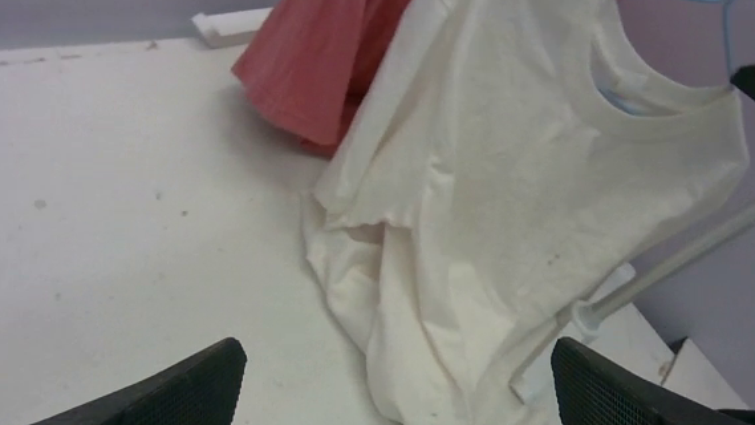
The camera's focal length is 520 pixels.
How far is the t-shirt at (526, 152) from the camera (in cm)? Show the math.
True span ≈ 37.3 cm
Edge pixels: (366, 354), (623, 31)
Span in pixels = sqrt((623 - 366)^2 + (354 - 31)^2) = 413 px
Distance from the camera = focal length * true span / span in pixels = 520 * 37.3 / 413 = 47.0 cm
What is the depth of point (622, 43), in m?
0.464
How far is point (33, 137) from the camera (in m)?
0.438
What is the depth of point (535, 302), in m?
0.591
